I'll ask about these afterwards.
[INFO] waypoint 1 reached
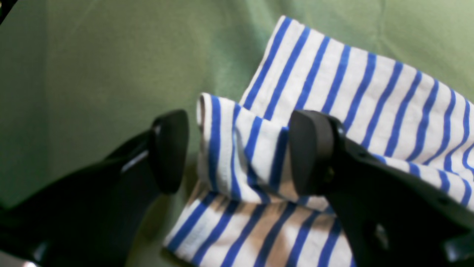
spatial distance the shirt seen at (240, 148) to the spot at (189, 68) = 8 centimetres
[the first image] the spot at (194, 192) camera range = 14 centimetres
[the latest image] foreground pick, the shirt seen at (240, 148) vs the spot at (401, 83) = the shirt seen at (240, 148)
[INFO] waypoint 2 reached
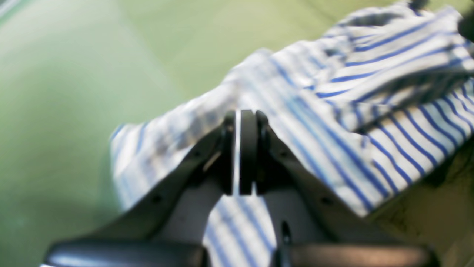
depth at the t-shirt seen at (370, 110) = 19 centimetres
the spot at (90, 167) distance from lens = 21 centimetres
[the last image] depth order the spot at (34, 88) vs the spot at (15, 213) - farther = the spot at (34, 88)
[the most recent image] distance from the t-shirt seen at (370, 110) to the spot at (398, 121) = 3 centimetres
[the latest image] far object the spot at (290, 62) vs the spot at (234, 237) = the spot at (290, 62)
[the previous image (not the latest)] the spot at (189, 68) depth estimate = 16 centimetres
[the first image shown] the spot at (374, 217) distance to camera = 6 centimetres
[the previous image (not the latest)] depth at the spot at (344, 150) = 8 centimetres
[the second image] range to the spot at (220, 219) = 17 centimetres
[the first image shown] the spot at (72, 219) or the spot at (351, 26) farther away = the spot at (351, 26)
